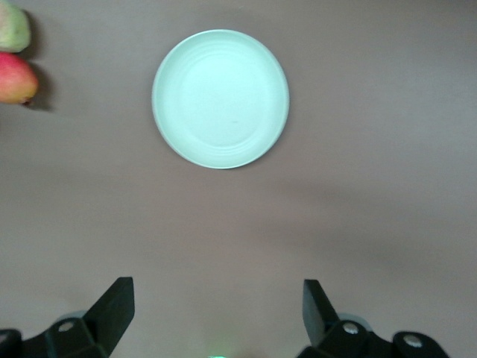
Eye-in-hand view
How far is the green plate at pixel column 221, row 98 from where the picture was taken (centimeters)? 50.3 cm
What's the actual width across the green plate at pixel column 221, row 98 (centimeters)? 23.3 cm
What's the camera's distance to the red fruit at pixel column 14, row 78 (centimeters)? 45.5 cm
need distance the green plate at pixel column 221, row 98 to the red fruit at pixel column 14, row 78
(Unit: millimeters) 331 mm
